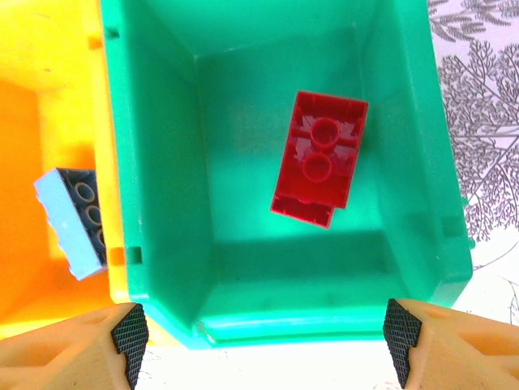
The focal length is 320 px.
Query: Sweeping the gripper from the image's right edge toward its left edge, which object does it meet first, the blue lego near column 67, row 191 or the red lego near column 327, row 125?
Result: the red lego
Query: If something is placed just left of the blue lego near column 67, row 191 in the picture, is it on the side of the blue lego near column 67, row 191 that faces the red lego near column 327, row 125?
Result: no
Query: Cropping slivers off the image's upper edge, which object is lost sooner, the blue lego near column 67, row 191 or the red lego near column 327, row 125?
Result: the red lego
